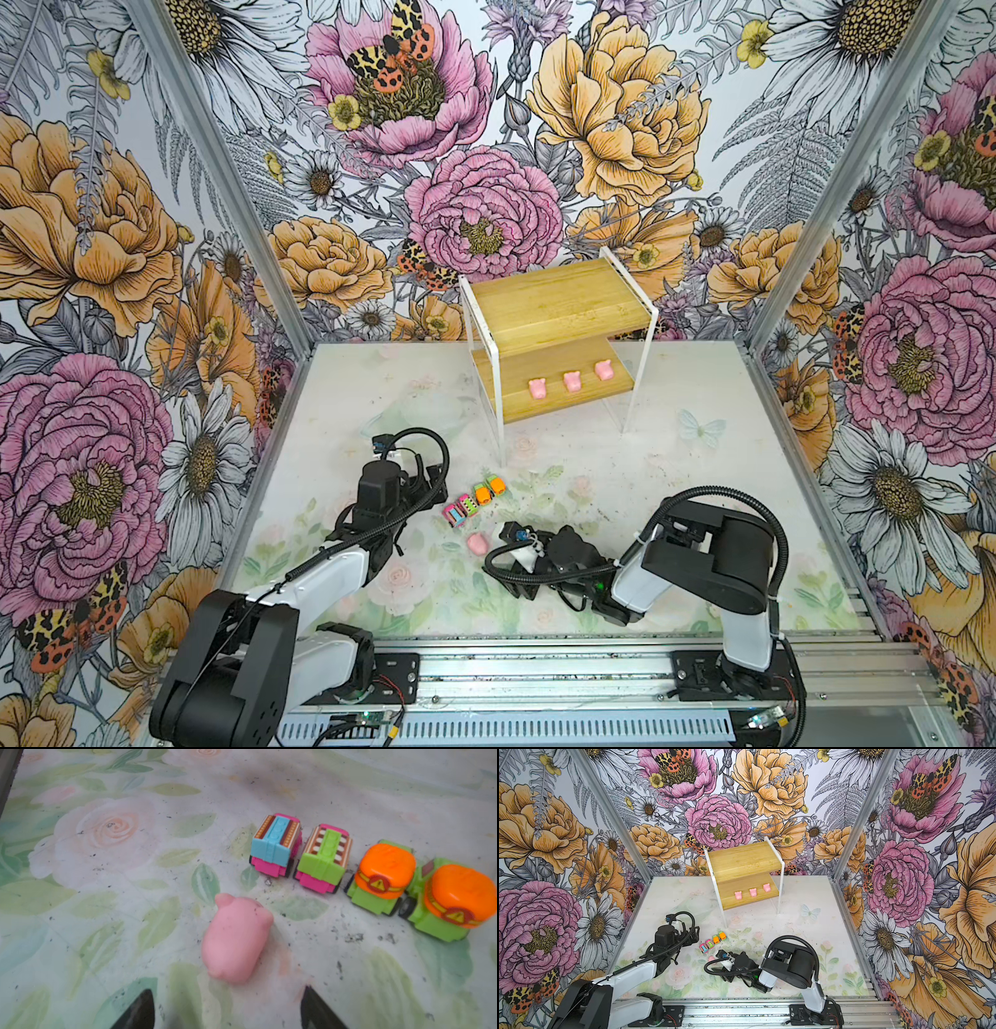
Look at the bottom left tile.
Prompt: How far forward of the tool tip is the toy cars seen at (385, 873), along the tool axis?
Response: The toy cars seen at (385, 873): 1.8 in.

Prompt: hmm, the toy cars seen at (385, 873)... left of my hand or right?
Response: The answer is right.

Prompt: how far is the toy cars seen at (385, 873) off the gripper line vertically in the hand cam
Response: Should be 1.3 in up.

